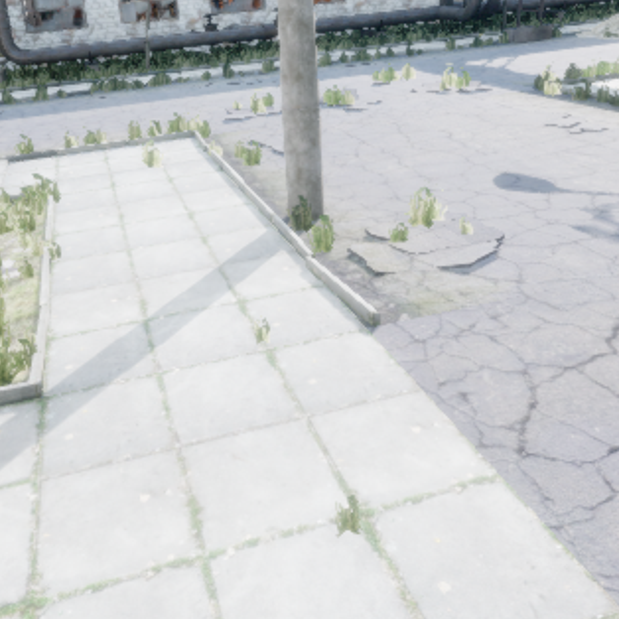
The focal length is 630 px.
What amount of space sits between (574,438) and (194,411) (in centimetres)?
277

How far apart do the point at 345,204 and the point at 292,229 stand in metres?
1.32

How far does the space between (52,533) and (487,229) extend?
599 centimetres

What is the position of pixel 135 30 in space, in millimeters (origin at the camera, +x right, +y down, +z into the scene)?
(-8544, -13695, 28384)

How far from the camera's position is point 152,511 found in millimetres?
4293

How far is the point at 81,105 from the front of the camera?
18301mm

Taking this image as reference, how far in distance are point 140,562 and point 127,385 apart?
1.84m

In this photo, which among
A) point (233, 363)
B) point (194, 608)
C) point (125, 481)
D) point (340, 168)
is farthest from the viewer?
point (340, 168)

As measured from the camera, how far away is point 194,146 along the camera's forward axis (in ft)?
42.1

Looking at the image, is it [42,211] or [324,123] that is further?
[324,123]

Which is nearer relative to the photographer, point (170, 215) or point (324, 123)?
point (170, 215)

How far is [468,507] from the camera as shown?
4.34 metres

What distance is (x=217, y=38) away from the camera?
2586cm

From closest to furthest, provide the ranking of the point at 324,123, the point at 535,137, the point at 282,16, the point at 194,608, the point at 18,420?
the point at 194,608 → the point at 18,420 → the point at 282,16 → the point at 535,137 → the point at 324,123

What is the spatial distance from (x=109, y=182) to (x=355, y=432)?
25.4 feet

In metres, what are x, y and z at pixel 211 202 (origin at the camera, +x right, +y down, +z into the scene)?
(-1.55, -1.71, 9.63)

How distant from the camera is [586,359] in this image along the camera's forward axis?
18.8ft

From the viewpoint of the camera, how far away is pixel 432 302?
663 centimetres

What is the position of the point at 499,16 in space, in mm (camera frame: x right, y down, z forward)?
(10335, -16147, 33883)

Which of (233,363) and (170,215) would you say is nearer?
(233,363)

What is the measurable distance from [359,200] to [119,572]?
6640 millimetres

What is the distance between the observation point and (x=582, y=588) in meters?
3.87

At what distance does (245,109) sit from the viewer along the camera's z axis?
15918mm
